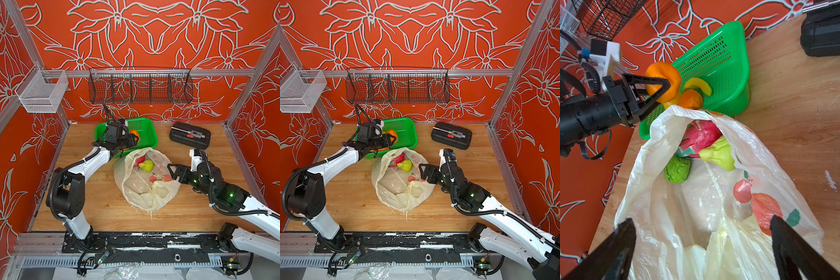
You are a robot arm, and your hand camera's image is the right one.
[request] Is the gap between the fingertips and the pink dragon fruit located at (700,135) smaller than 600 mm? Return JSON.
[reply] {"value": true}
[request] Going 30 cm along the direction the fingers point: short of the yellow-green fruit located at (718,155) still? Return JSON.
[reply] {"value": false}
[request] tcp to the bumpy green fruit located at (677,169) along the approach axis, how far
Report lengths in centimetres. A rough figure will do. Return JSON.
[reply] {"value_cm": 25}
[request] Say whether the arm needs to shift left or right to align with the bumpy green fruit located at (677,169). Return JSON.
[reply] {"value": "left"}
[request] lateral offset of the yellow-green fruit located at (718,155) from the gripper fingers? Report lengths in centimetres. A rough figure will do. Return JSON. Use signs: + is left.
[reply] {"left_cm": -3}
